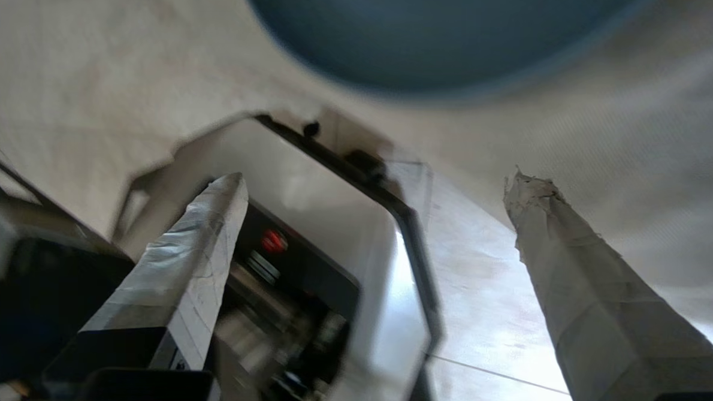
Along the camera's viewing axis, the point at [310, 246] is 47.6 cm out.
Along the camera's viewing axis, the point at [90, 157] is 98.3 cm out.
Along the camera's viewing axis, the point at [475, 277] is 70.8 cm out.
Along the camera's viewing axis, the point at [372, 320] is 45.2 cm out.
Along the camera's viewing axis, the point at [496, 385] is 69.5 cm out.
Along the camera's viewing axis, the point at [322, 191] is 48.2 cm out.
